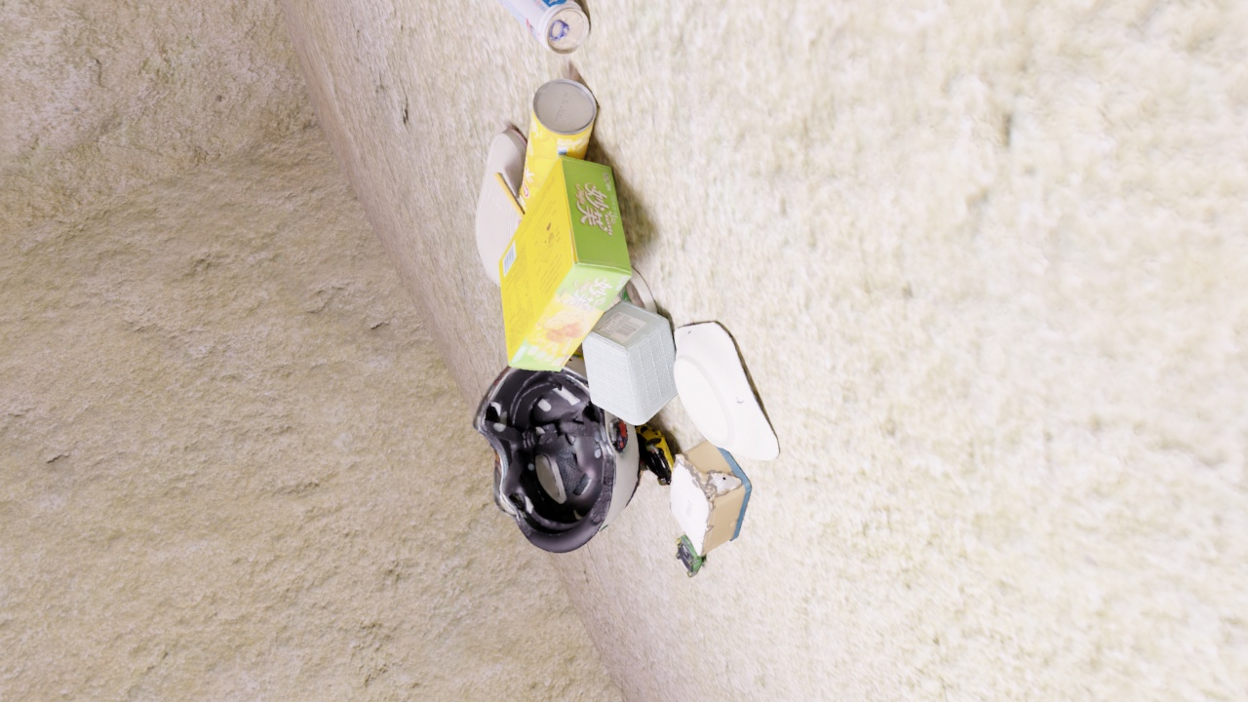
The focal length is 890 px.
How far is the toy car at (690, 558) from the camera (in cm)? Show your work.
Opposite edges: (677, 538), (702, 566)
Actual size ≈ 5.6 cm
Apparent size = √((702 − 677)² + (566 − 538)²) = 38 px
Distance from the camera = focal length × actual size / apparent size = 890 × 5.6 / 38 = 131.2 cm
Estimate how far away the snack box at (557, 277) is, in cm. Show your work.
Opposite edges: (611, 168), (512, 367)
Actual size ≈ 25.4 cm
Apparent size = √((611 − 512)² + (367 − 168)²) = 222 px
Distance from the camera = focal length × actual size / apparent size = 890 × 25.4 / 222 = 101.8 cm
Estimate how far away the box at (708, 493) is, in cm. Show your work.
Opposite edges: (684, 452), (733, 538)
Actual size ≈ 12.4 cm
Apparent size = √((733 − 684)² + (538 − 452)²) = 99 px
Distance from the camera = focal length × actual size / apparent size = 890 × 12.4 / 99 = 111.5 cm
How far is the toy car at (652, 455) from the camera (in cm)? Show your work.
Opposite edges: (650, 425), (660, 485)
Actual size ≈ 8.5 cm
Apparent size = √((660 − 650)² + (485 − 425)²) = 61 px
Distance from the camera = focal length × actual size / apparent size = 890 × 8.5 / 61 = 124.0 cm
